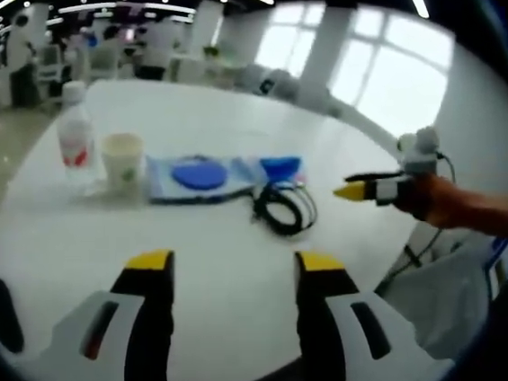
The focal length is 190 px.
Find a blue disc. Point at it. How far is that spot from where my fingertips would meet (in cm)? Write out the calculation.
Where the fingertips would meet: at (228, 248), depth ≈ 12.4 cm
Blue disc: at (198, 174), depth ≈ 35.6 cm
Forward = object depth − fingertip depth = 35.6 − 12.4 = 23.2 cm
Right of the fingertips ≈ -6.0 cm
Down from the fingertips ≈ -5.1 cm
Distance = √(forward² + right² + down²) = √(23.2² + (-6.0)² + (-5.1)²) = 24.5 cm
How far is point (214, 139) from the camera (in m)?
0.516
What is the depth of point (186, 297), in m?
0.185
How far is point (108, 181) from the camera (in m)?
0.262
